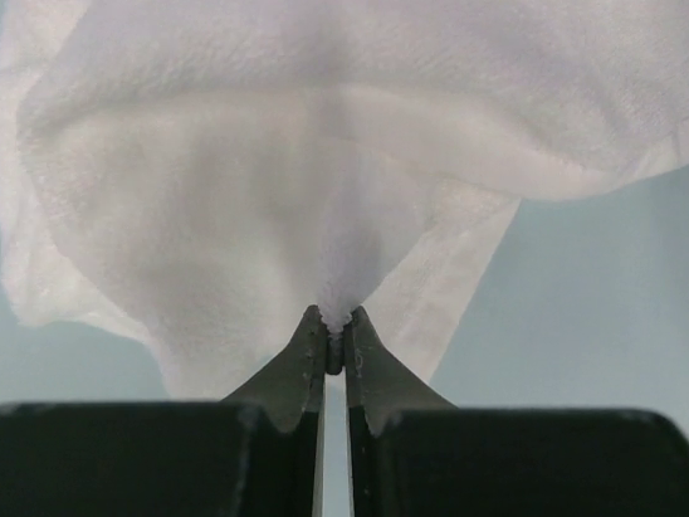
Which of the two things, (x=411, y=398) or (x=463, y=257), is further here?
(x=463, y=257)

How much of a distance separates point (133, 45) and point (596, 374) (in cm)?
21.2

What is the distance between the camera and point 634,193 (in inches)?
7.60

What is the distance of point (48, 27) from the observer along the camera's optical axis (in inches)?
8.13

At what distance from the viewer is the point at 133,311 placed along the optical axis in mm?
184

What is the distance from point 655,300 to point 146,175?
7.96 inches

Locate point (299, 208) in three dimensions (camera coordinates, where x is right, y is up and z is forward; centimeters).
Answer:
(-1.7, 1.9, 18.9)

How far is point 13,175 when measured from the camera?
0.214 m

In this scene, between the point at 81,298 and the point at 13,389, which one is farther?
the point at 13,389

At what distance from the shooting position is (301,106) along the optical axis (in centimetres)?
18.6

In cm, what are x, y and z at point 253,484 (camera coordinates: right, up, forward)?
(-0.7, -1.6, 3.5)

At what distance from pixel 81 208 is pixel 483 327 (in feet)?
0.530

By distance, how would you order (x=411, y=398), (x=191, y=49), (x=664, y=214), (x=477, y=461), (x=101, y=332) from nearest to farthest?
(x=477, y=461)
(x=411, y=398)
(x=191, y=49)
(x=664, y=214)
(x=101, y=332)

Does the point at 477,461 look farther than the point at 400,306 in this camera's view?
No

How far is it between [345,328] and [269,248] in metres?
0.077

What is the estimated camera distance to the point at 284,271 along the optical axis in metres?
0.190

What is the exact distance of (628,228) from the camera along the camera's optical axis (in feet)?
0.637

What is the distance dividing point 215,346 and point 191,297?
0.069 feet

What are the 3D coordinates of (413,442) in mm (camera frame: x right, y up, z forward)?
(5, -12, 33)

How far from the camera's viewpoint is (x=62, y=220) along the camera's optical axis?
17.4cm

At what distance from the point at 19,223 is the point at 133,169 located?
79 mm

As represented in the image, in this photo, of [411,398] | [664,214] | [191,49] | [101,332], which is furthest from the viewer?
[101,332]

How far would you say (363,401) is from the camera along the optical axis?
3.07 inches
